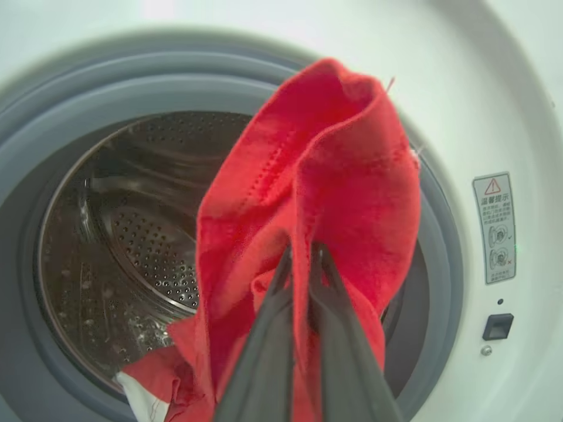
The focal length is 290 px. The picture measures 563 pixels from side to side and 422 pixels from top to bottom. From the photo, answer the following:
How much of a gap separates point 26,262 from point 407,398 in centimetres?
30.0

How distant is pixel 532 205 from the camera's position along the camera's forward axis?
6.71 inches

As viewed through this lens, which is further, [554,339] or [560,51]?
[554,339]

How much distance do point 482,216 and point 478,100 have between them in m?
0.072

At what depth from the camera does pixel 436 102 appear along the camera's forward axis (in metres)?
0.153

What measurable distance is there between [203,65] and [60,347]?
26.7 cm

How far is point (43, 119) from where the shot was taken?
0.131 m

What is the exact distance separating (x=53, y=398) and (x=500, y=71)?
14.72 inches

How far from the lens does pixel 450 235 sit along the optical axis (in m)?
0.173

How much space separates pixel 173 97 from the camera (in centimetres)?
13.7

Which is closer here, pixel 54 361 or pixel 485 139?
pixel 485 139

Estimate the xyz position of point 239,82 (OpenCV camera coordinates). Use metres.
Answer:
(-0.019, -0.060, 0.138)

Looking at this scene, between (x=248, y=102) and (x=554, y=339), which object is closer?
(x=248, y=102)

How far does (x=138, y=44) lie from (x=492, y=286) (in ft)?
0.849

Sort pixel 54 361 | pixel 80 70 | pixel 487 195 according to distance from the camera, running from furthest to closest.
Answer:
pixel 54 361
pixel 487 195
pixel 80 70

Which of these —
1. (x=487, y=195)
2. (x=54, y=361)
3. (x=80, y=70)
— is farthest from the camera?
(x=54, y=361)

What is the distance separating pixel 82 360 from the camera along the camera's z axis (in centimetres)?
26.4

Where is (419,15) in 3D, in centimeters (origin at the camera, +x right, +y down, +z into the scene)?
(6.9, -9.8, 13.8)

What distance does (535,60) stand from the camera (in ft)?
0.452

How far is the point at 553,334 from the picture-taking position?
186 mm

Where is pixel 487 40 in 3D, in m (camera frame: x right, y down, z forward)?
(0.106, -0.089, 0.139)

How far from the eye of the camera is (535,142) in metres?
0.156

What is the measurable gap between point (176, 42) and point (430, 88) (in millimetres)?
129
